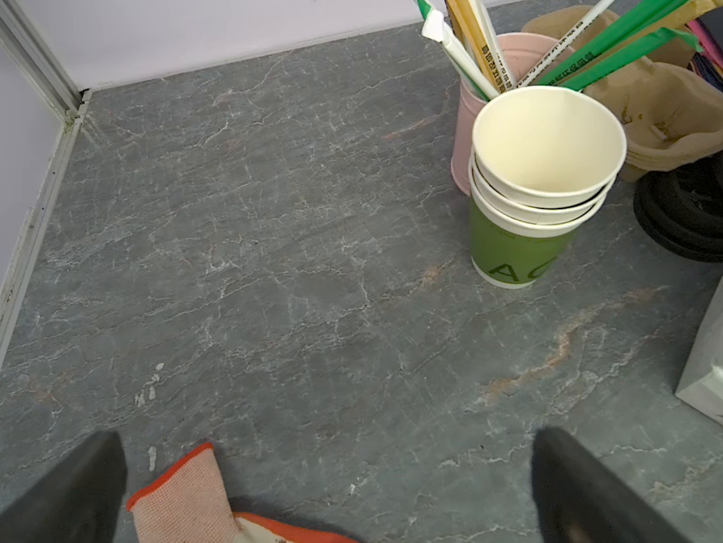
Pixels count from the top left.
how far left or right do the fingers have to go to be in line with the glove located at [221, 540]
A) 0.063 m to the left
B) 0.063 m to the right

A

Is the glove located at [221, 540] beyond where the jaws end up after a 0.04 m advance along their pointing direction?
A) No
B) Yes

B

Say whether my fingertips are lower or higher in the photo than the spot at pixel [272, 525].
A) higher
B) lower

A

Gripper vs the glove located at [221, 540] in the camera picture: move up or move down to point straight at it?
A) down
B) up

A

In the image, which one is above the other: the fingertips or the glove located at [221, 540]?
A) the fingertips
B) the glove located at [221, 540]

A

